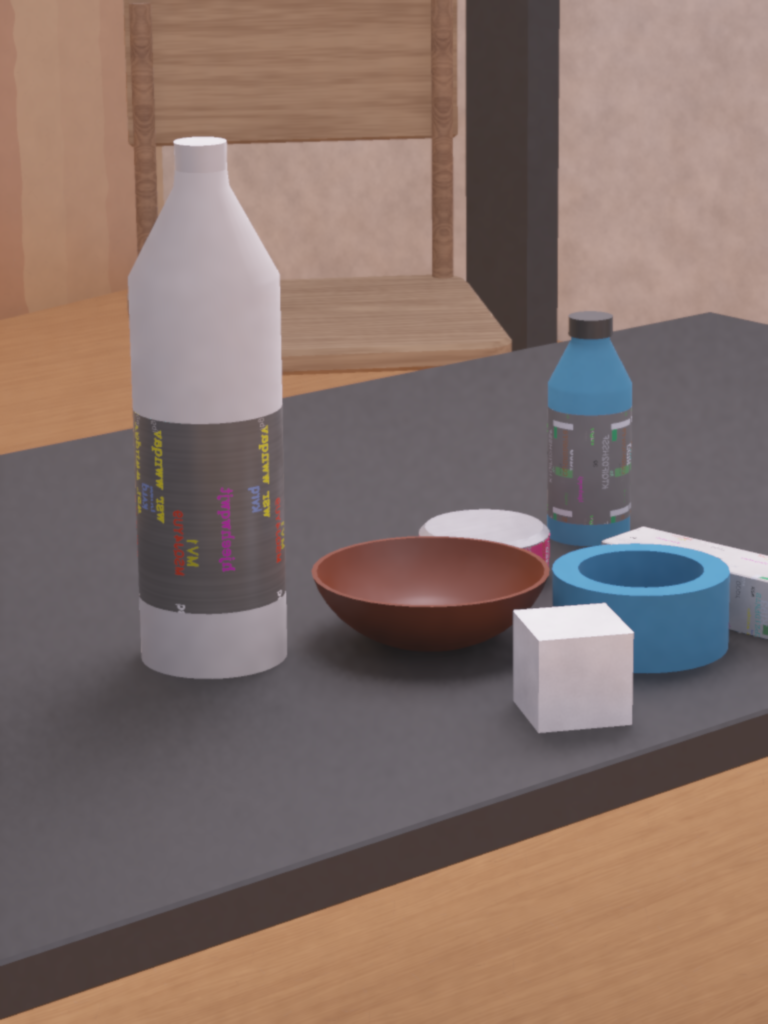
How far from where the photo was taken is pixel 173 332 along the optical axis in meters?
1.623

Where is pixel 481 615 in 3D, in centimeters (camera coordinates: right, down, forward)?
(5.8, 6.1, 168.3)

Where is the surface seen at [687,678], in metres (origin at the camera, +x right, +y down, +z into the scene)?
(0.178, 0.098, 1.670)

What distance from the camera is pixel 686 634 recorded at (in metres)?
1.679

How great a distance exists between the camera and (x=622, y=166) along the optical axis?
5232 millimetres

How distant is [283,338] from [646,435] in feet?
3.907

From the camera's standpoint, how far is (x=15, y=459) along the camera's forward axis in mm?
2162

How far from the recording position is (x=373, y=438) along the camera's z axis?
2212 millimetres

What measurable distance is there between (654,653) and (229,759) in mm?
279

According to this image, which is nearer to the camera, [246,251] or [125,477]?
[246,251]

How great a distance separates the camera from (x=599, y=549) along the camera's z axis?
69.16 inches

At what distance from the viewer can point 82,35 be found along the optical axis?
18.658ft

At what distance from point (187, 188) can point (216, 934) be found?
0.459m

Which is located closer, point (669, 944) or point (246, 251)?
point (246, 251)

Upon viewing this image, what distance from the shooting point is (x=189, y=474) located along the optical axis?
164.4 cm

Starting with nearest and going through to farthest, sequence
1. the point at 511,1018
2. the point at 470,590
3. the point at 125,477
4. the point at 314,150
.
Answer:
the point at 470,590, the point at 125,477, the point at 511,1018, the point at 314,150

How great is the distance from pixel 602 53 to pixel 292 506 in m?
3.313
